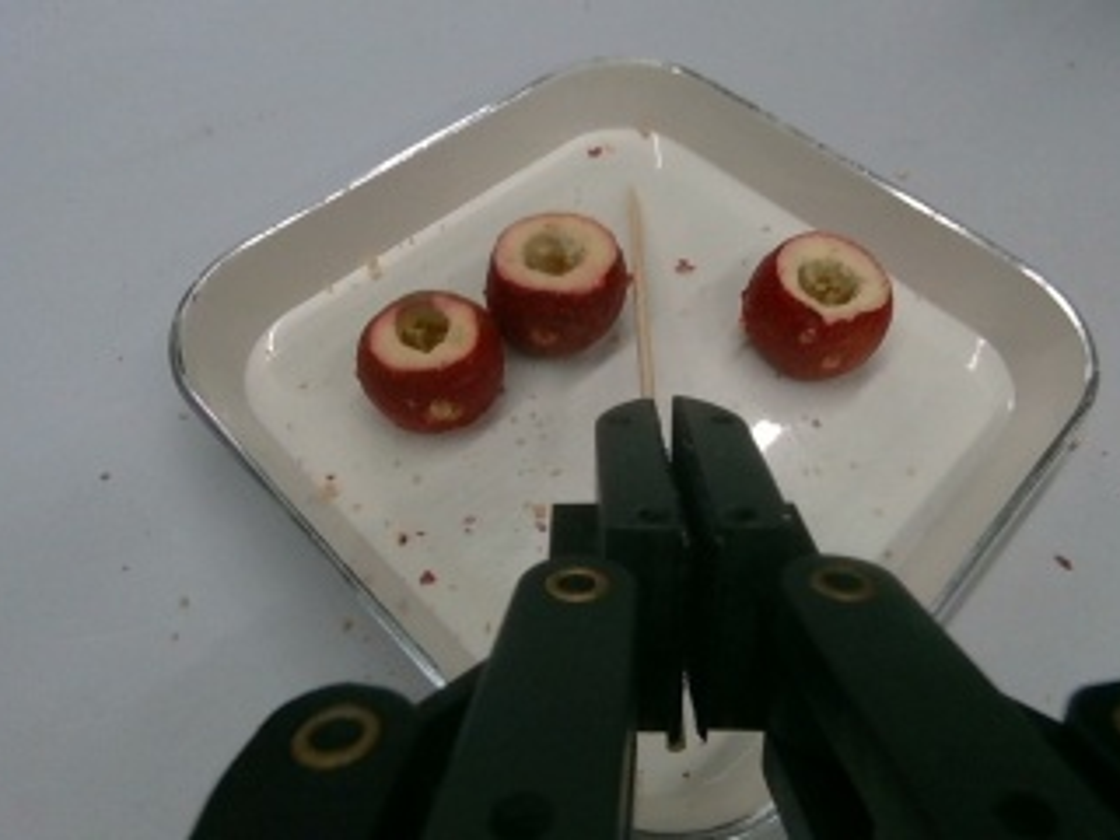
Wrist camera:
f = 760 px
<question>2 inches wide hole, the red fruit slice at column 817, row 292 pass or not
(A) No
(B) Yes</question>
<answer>(B) Yes</answer>
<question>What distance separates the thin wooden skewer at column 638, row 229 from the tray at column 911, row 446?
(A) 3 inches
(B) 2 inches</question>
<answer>(A) 3 inches</answer>
